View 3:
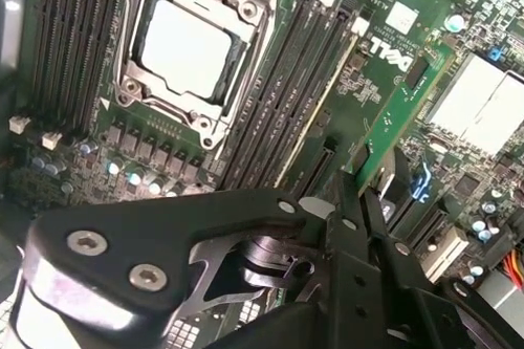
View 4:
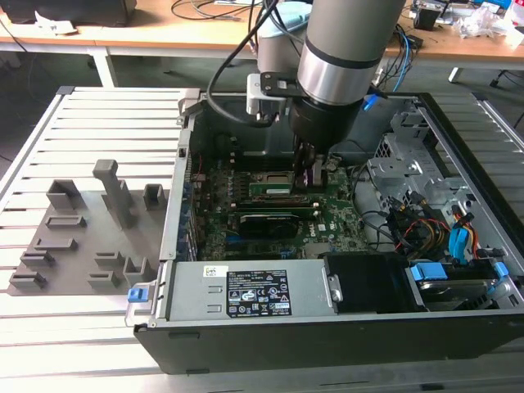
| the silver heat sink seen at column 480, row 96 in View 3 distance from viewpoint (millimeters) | 222 |
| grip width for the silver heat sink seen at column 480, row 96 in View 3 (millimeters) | 45 |
